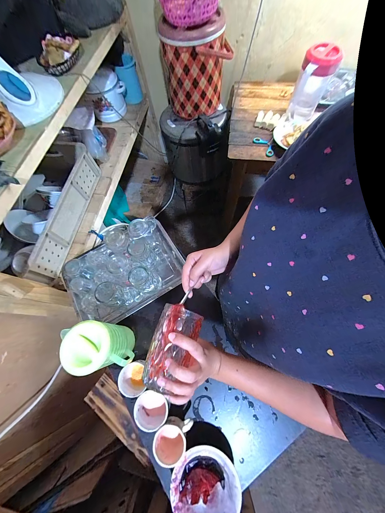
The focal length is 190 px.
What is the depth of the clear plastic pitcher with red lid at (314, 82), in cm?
77.4
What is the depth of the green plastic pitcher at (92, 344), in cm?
50.0
